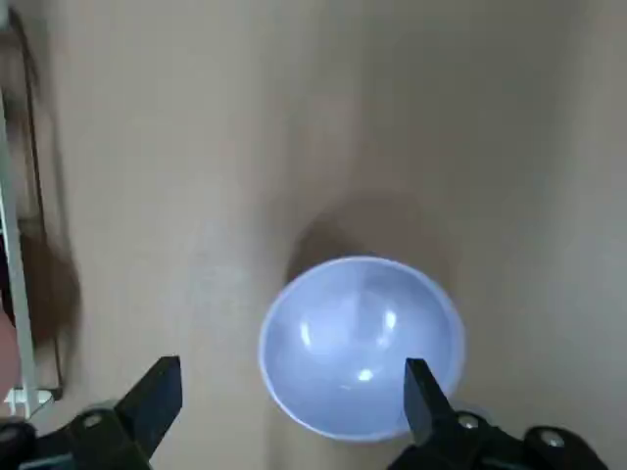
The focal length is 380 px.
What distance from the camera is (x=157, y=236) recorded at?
11.35 inches

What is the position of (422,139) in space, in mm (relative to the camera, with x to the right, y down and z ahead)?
(77, -72, 272)

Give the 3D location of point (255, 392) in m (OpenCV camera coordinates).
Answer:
(-0.050, 0.127, 0.316)

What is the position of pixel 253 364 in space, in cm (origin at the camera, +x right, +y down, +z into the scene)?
(-5.1, 10.2, 31.1)

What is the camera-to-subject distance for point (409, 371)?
0.423 feet

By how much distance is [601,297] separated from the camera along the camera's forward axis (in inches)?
11.68

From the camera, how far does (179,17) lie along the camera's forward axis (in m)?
0.255

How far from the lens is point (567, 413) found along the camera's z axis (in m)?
0.318

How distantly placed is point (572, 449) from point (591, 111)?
26.8cm

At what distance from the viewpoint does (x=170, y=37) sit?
258 millimetres

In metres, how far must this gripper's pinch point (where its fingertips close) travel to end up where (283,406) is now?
0.115

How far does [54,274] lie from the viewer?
0.967 ft

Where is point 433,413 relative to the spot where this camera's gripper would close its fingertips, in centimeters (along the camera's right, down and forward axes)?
(4.1, -0.3, -5.2)

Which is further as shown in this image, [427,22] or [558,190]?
[558,190]

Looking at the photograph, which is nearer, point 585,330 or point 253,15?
point 253,15

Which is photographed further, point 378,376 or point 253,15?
point 378,376

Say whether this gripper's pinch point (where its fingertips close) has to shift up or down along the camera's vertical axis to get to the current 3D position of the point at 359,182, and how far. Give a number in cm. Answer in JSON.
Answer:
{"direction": "up", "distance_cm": 9.3}

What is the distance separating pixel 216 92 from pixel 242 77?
21 millimetres

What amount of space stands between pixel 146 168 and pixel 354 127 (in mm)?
154

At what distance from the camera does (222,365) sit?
311mm

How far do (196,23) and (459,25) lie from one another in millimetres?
179

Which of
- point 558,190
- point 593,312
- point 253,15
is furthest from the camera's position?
point 593,312

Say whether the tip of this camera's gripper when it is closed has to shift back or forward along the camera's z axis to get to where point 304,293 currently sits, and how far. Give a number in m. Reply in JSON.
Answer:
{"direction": "forward", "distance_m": 0.116}

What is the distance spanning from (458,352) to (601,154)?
17.8 cm

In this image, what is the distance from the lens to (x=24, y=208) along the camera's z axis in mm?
283

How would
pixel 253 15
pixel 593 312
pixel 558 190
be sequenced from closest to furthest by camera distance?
pixel 253 15 < pixel 558 190 < pixel 593 312

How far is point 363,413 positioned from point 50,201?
11.11 inches
